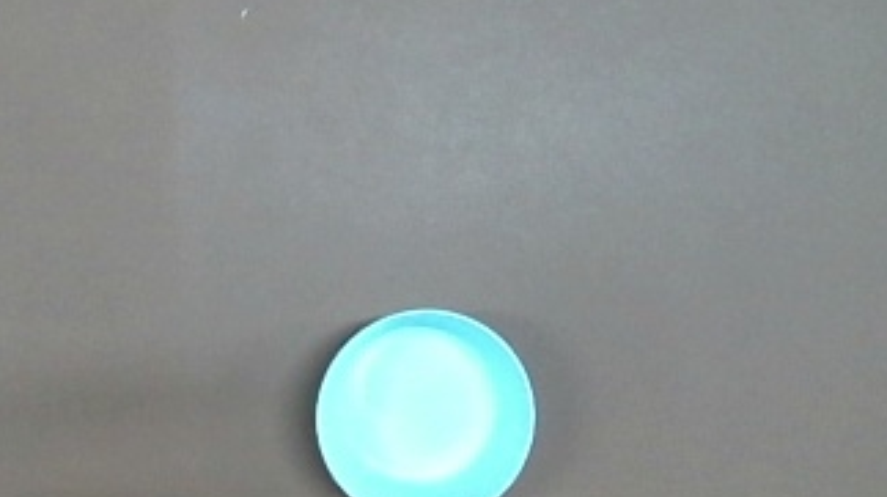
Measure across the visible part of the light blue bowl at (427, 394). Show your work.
Actual size ≈ 12.1 cm
Edge pixels: (317, 418), (534, 418)
Size in pixels = 534 − 317 = 217 px
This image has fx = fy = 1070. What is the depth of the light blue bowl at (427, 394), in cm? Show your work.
Depth = focal length × actual size / size in pixels = 1070 × 12.1 / 217 = 59.7 cm
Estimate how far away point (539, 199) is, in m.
0.608
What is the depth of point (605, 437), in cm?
62.2
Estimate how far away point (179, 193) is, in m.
0.607
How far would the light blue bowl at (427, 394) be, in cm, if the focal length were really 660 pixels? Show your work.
Depth = focal length × actual size / size in pixels = 660 × 12.1 / 217 = 36.8 cm
